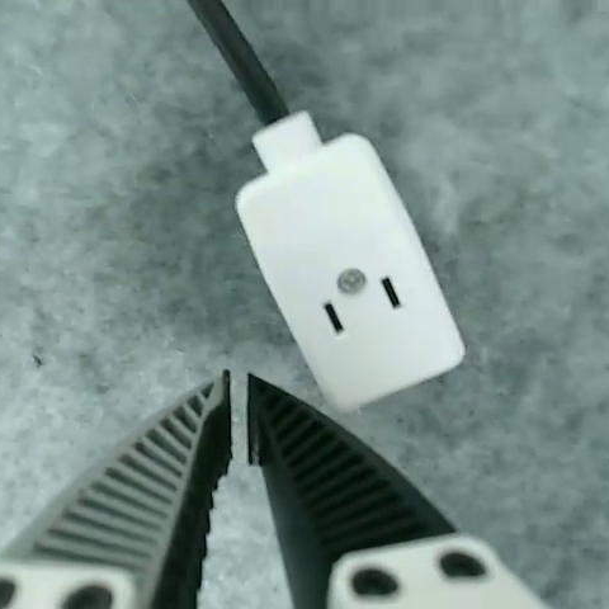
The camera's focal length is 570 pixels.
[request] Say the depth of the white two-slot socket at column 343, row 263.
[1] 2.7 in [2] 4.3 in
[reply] 2
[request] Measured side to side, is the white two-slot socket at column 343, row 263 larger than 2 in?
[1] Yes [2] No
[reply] 2
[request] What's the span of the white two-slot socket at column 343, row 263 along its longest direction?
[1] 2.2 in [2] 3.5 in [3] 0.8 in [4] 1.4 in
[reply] 1
